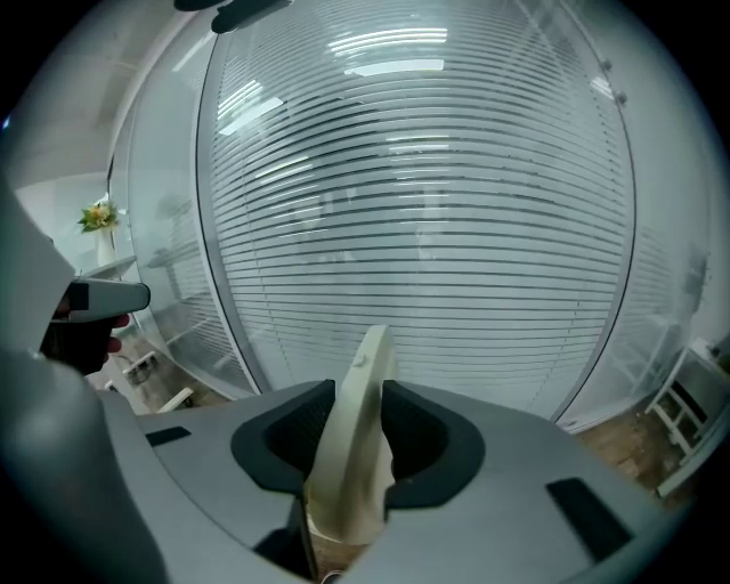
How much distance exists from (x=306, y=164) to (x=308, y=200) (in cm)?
6.6

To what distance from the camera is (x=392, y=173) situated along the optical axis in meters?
0.241

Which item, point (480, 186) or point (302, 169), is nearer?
point (480, 186)

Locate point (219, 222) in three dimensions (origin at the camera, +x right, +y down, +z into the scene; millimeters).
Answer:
(-378, -180, 349)

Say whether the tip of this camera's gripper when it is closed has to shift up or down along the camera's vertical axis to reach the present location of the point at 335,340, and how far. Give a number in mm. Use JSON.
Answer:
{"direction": "down", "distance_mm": 59}

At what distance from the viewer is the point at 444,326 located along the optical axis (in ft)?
1.034

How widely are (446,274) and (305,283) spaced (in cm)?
27.8

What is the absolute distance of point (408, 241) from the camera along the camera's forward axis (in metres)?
0.276

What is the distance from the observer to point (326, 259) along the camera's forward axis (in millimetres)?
322

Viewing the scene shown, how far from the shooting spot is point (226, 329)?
17.02 inches

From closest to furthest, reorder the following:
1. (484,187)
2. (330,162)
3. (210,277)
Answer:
(484,187), (330,162), (210,277)

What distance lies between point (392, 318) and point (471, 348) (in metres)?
0.180

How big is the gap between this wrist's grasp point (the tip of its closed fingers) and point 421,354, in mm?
285

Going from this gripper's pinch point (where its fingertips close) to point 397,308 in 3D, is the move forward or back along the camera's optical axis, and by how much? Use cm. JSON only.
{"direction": "forward", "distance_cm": 21.8}

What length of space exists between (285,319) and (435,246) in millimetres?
374

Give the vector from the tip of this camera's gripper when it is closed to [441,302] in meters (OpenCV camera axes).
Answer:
(0.147, -0.034, 0.193)

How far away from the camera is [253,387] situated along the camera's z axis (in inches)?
20.61

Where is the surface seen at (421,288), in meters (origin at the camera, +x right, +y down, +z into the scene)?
(0.100, -0.008, 0.300)

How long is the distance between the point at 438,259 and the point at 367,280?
5.13 inches

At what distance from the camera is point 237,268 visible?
1.274ft

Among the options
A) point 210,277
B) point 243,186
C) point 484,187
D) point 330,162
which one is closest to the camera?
point 484,187

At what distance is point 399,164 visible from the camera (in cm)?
23.2

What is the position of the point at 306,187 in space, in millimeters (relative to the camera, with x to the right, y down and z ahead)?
(-108, -192, 278)

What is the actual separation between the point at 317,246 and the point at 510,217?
344 mm

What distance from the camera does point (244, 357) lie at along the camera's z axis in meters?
0.478

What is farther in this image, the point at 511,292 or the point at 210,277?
the point at 210,277
